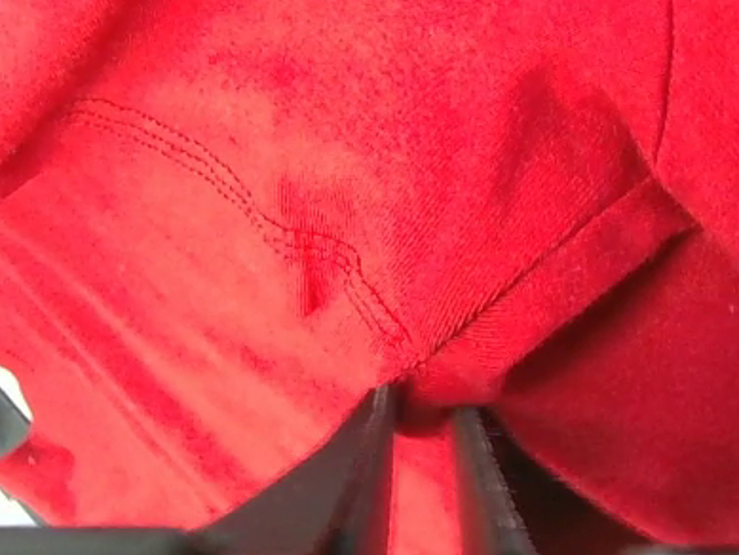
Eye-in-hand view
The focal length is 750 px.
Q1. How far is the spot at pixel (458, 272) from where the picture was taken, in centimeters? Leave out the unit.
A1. 11.5

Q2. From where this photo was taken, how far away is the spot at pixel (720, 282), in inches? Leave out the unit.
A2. 3.8

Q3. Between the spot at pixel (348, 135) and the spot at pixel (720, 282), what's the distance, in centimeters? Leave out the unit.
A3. 6.1

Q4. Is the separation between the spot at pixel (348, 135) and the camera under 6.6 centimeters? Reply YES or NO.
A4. NO

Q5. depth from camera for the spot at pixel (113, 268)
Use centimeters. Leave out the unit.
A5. 22.0

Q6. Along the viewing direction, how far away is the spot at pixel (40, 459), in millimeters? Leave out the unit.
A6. 358

